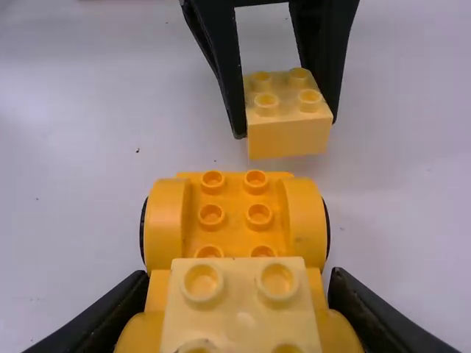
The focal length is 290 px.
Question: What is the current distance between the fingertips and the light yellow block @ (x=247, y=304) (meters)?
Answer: 0.033m.

